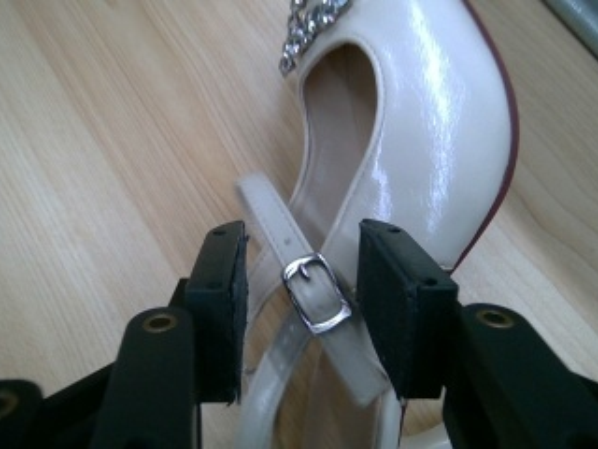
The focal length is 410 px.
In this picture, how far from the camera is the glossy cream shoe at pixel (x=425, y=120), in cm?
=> 10.5cm
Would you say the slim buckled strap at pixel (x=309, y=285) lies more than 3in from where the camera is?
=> yes
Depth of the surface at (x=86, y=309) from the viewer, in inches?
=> 6.4in
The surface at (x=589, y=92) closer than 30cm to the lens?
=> yes
